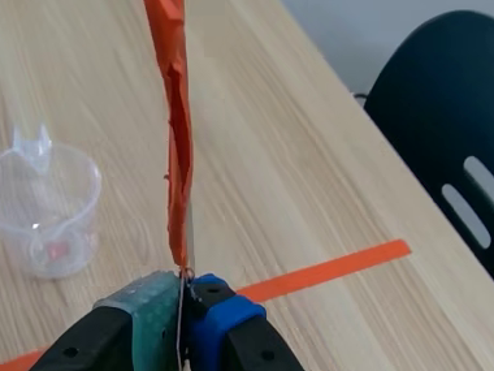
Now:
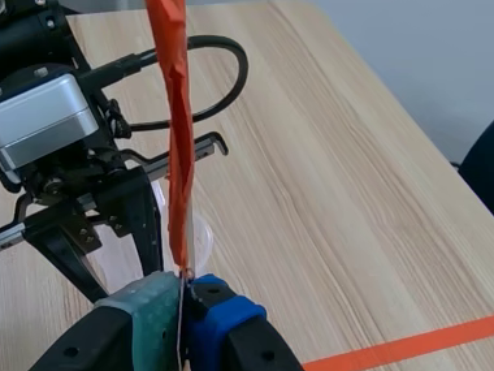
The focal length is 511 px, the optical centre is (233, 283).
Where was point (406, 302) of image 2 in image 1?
[305, 234]
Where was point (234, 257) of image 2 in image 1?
[135, 196]
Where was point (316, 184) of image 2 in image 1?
[219, 118]
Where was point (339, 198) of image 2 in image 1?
[242, 132]
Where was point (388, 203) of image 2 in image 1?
[290, 136]
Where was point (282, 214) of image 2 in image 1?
hidden
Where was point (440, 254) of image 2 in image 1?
[339, 186]
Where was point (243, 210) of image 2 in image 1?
[144, 147]
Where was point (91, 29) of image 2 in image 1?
out of view
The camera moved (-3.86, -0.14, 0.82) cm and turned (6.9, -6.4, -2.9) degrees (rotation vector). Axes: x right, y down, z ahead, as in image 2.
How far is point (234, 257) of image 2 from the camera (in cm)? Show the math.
In image 1: (135, 196)
Lens distortion: small
Corrected for the turn = (135, 196) rotated by (-6.9, 6.4, 2.9) degrees = (197, 256)
Parallax in x = 197 - 234 = -37 px
Pixels from centre = 197 - 233 = -36 px
Depth = (focal length * move right - pixels from centre * move ahead) / parallax = (511 * (-3.86) - (-36) * 0.82) / (-37) = (-1972.46 - (-29.52)) / (-37) = -1942.94 / (-37) = 52.5 cm
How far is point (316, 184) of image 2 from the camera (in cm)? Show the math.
In image 1: (219, 118)
Lens distortion: small
Corrected for the turn = (219, 118) rotated by (-6.9, 6.4, 2.9) degrees = (282, 184)
Parallax in x = 282 - 316 = -34 px
Pixels from centre = 282 - 233 = 49 px
Depth = (focal length * move right - pixels from centre * move ahead) / parallax = (511 * (-3.86) - 49 * 0.82) / (-34) = (-1972.46 - 40.18) / (-34) = -2012.64 / (-34) = 59.2 cm
